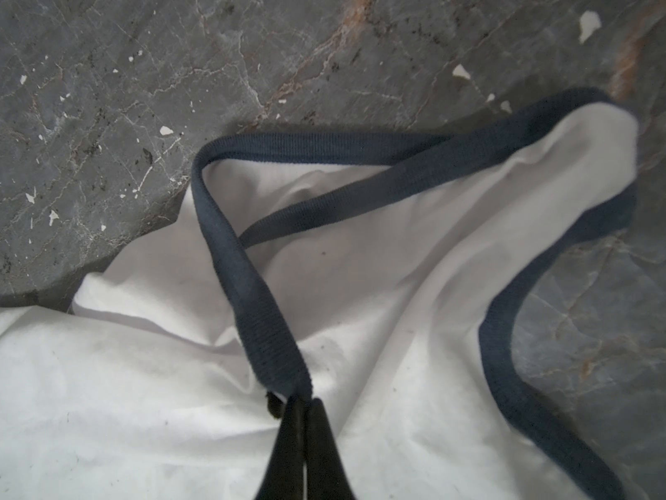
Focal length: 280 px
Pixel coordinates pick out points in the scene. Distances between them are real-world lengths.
[request] Compute the norm of the vector from the spot at <381, 198> to the spot at <38, 43>.
[reply] 24.8 cm
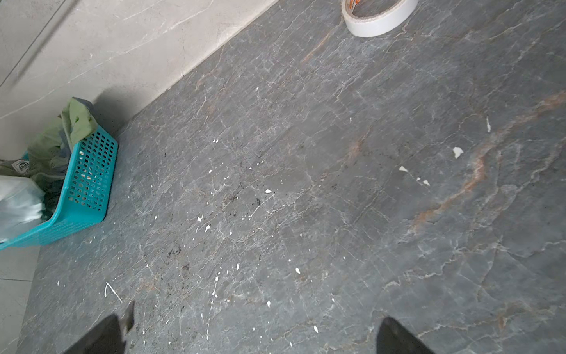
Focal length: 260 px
[request] Compute the norm of the vector from the spot at <87, 345> to the spot at <533, 90>.
[reply] 36.1 cm
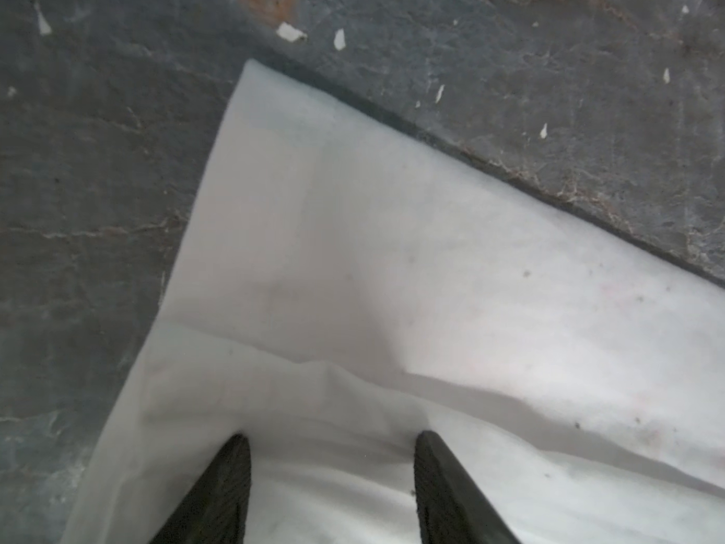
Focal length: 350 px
[request] Compute the norm of the vector from the spot at <560, 196> to the spot at <494, 137>.
[reply] 3.1 cm
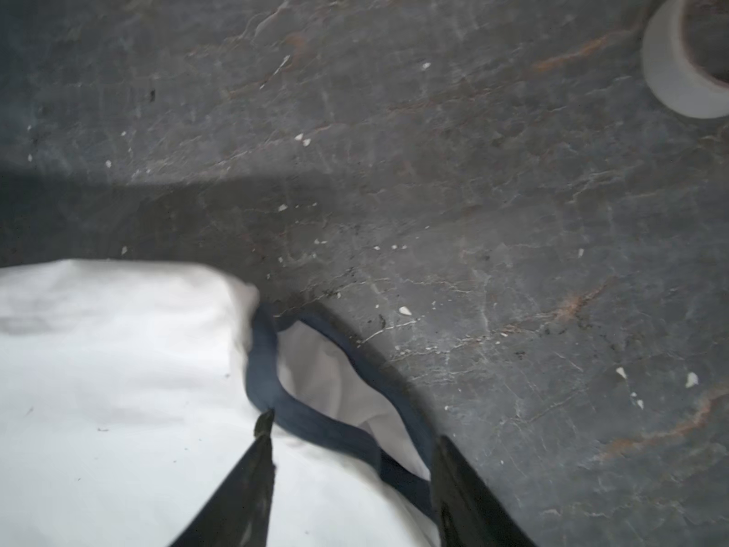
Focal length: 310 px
[request] Compute the norm of the vector from the spot at <417, 85> to the spot at <125, 258>.
[reply] 26.9 cm
